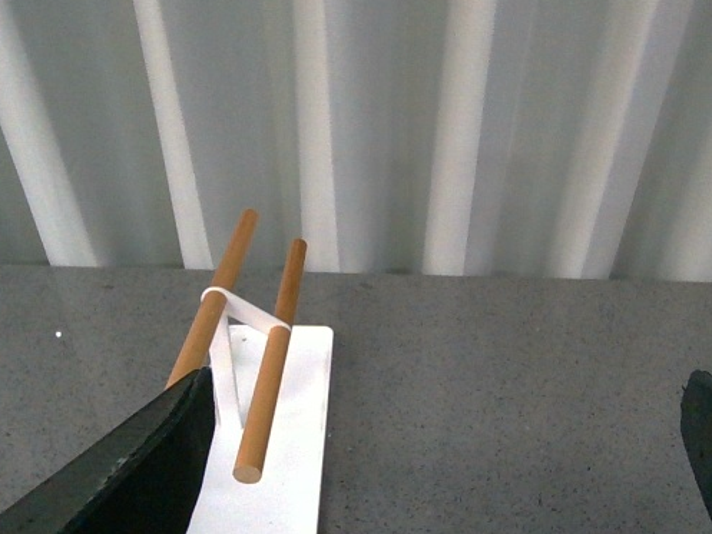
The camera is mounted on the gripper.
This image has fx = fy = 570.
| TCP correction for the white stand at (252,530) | left by 10 centimetres, down by 27 centimetres |
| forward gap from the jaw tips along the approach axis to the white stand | 16 centimetres |
